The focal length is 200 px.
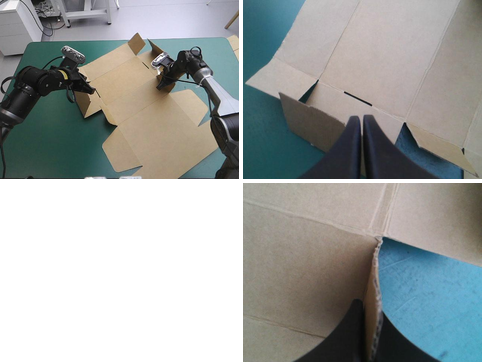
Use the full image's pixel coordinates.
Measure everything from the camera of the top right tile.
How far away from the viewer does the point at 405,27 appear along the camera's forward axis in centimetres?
38.6

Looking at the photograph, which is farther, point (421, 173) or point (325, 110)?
point (325, 110)

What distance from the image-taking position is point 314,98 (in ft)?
1.209

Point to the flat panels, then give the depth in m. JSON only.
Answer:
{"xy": [393, 52], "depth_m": 0.376}

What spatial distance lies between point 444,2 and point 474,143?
269mm

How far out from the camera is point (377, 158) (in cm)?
7.4

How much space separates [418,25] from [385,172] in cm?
37.0

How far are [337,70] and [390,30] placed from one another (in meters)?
0.134

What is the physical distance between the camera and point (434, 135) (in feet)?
1.116

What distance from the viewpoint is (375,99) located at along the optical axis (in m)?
0.359

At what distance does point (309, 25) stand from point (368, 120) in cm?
35.3

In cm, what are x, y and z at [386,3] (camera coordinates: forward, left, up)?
(40.0, -5.0, 17.9)

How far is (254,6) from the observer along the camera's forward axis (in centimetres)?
43.7

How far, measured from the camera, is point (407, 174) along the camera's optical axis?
0.063 metres

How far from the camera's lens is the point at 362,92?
36.4 cm

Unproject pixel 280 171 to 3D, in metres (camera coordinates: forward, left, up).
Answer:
(0.343, 0.139, -0.139)

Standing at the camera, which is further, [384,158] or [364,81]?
[364,81]
